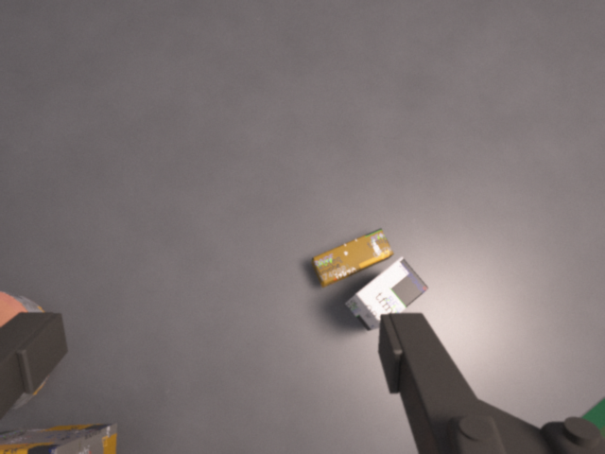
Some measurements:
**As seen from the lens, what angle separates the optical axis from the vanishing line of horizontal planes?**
around 75°

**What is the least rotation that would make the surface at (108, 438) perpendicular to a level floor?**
around 0°

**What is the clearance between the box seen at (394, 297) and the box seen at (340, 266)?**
around 0.008 m

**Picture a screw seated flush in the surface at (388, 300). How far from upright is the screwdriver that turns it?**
around 0°

